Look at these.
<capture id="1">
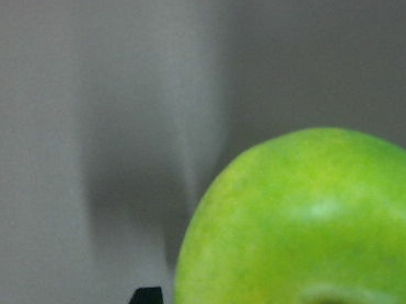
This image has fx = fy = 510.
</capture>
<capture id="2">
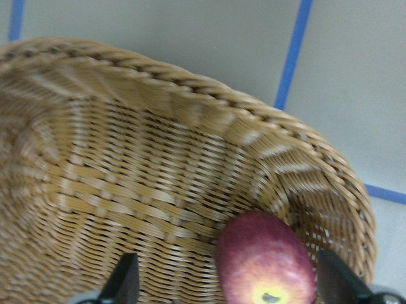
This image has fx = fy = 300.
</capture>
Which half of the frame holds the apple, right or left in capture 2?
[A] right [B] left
A
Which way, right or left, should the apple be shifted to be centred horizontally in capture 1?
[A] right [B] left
B
